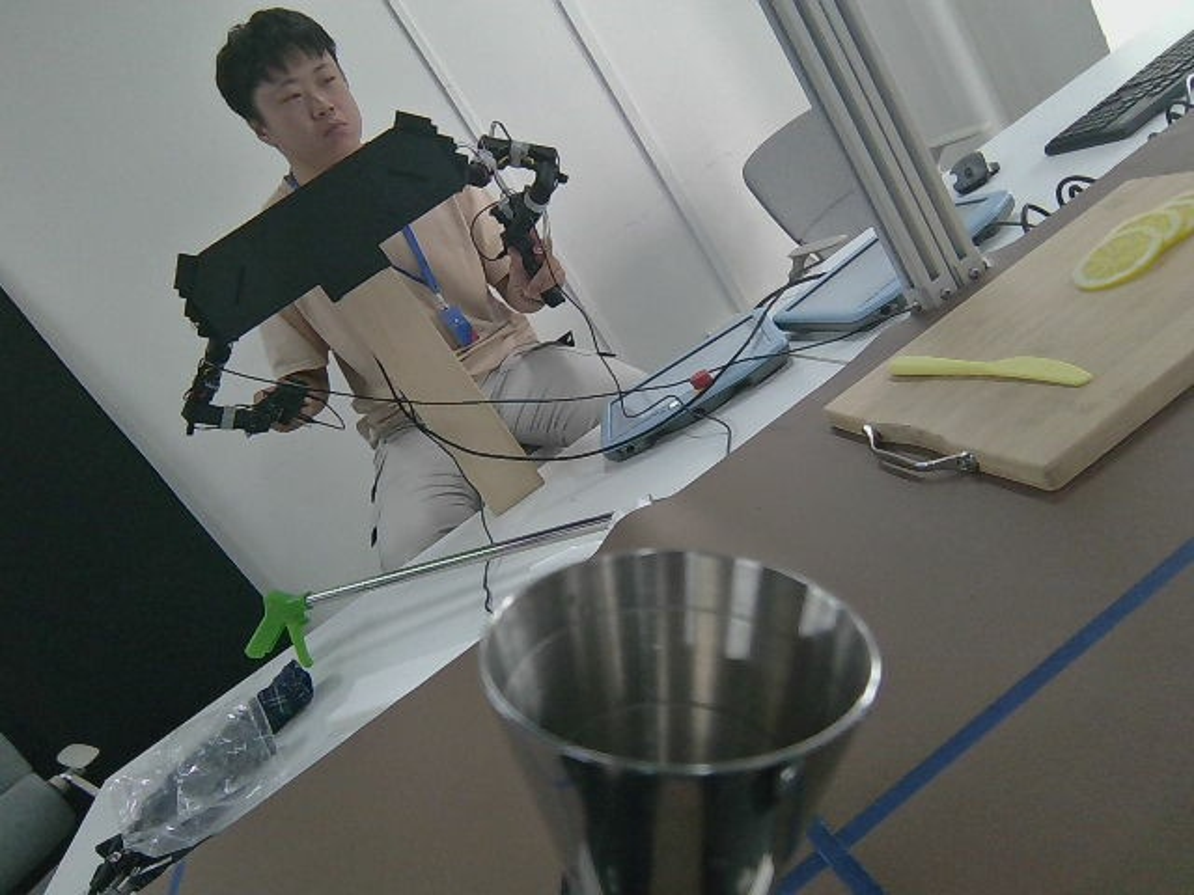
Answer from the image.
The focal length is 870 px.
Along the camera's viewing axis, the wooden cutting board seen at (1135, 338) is fifty-one centimetres out.
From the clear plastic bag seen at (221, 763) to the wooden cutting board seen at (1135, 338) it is ninety-four centimetres.
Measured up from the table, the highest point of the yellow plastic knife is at three centimetres.
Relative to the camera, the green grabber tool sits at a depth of one hundred twenty-one centimetres.
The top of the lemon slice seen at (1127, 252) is three centimetres above the table.
